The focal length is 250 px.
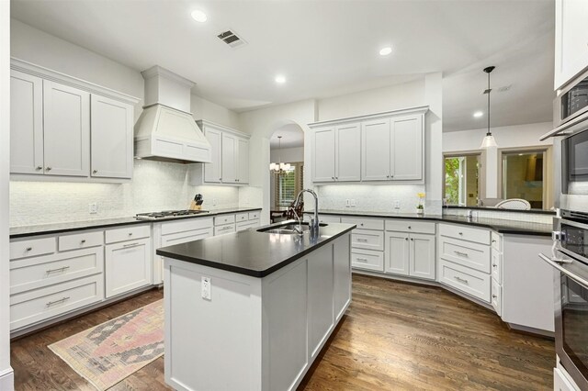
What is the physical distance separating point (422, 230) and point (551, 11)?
259 cm

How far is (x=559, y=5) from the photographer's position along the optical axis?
53.3 inches

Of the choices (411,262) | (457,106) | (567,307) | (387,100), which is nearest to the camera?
(567,307)

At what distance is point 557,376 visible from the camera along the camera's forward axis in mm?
1319

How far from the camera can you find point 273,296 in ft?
4.41

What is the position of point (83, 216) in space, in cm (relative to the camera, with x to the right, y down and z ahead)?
(-257, 25, 309)

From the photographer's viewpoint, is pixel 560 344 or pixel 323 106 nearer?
pixel 560 344

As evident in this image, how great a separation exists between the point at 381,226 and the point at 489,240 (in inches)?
50.7

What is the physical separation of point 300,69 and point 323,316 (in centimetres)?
322

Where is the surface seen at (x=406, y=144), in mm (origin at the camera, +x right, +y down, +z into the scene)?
(1687, -764, 3797)

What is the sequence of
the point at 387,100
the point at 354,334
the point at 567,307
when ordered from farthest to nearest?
the point at 387,100, the point at 354,334, the point at 567,307

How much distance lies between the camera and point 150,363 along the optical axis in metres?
1.92

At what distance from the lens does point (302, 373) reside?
168 cm

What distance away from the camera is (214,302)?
4.66 ft

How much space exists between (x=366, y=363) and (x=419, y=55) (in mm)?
3509

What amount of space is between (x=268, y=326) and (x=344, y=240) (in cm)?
146

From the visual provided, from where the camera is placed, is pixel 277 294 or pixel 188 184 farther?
pixel 188 184

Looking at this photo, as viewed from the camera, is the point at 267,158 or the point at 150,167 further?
the point at 267,158

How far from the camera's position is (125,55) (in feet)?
10.7

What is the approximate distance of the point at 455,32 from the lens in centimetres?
279

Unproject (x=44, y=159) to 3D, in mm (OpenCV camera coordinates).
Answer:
(-2497, -363, 2535)

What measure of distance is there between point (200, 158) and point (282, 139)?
4.79 m

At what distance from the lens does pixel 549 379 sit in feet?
5.78
